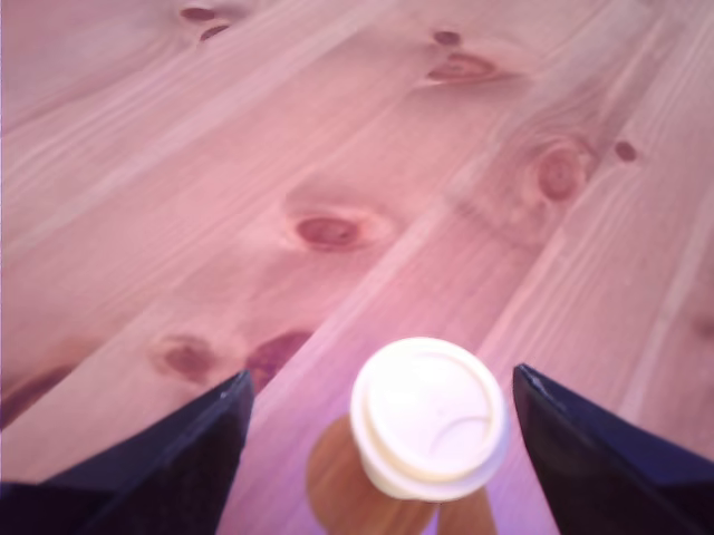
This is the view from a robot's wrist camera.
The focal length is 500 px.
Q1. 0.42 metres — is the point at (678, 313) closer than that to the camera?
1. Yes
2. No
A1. 1

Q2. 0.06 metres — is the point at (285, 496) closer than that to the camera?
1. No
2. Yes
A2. 1

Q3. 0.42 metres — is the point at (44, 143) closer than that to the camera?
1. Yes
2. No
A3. 1

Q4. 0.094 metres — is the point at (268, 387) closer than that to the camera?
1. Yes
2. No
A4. 2

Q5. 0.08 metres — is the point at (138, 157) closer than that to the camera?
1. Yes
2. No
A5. 2

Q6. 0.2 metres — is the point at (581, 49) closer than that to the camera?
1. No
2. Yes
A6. 1

